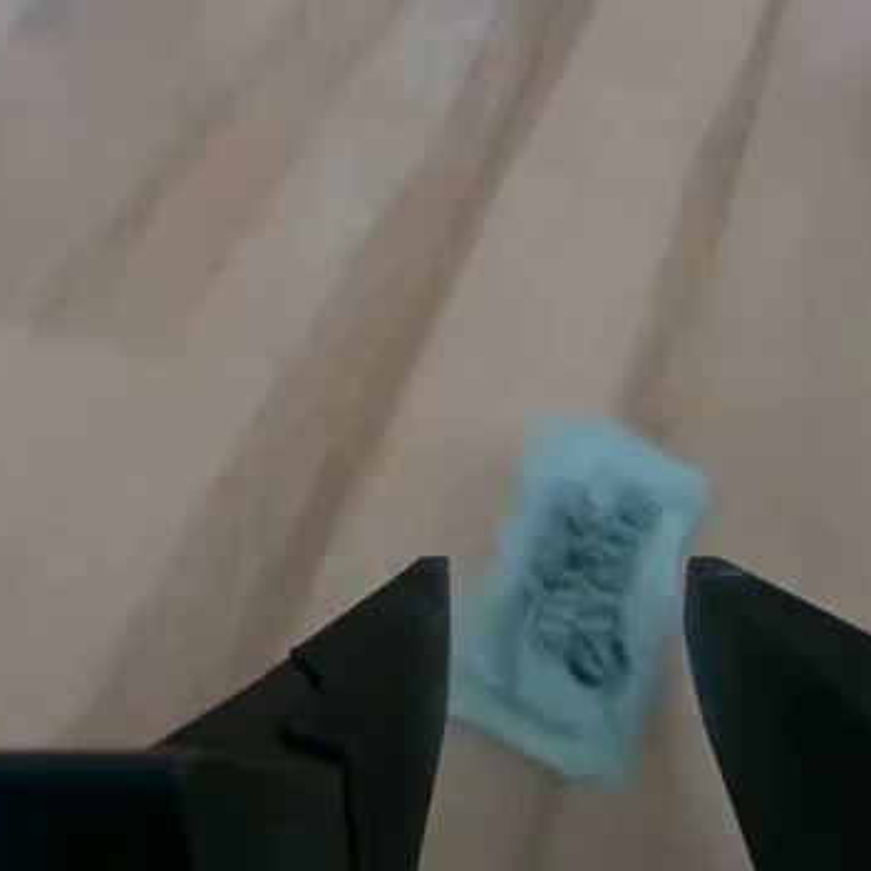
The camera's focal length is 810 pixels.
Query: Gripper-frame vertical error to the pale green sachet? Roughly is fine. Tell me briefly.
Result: The pale green sachet is 0.01 m down.
